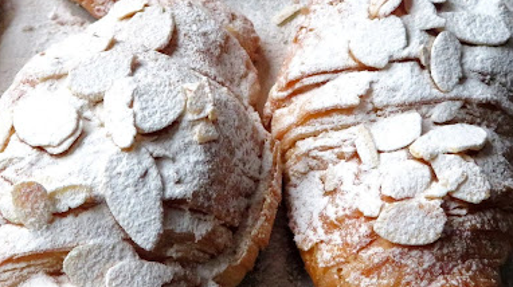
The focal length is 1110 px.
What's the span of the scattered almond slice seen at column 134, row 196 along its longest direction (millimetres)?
Approx. 25 millimetres
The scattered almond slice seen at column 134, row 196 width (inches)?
Approx. 0.6 inches
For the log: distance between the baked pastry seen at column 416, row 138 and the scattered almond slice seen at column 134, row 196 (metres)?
Approx. 0.074 metres
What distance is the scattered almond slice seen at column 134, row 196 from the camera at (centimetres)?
Approx. 27.3 centimetres
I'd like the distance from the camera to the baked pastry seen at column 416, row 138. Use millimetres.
Approx. 291 millimetres
